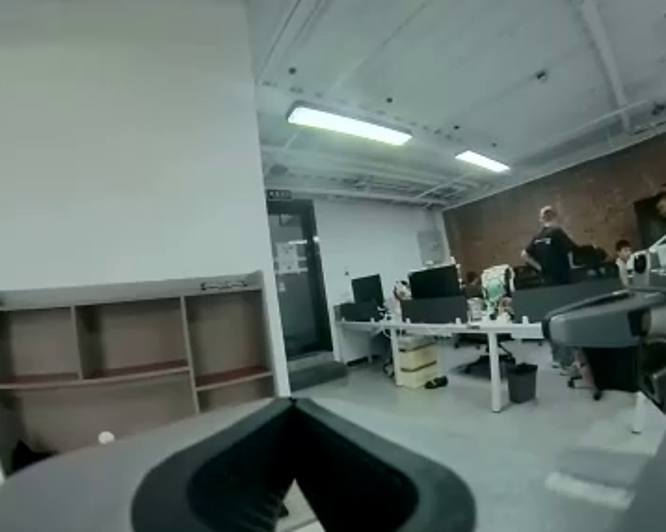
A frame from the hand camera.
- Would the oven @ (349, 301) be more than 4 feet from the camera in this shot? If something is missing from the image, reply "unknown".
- unknown
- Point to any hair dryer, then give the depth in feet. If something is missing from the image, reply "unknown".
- unknown
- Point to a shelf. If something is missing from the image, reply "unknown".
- (127, 358)
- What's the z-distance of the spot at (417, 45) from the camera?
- 5.8 feet.
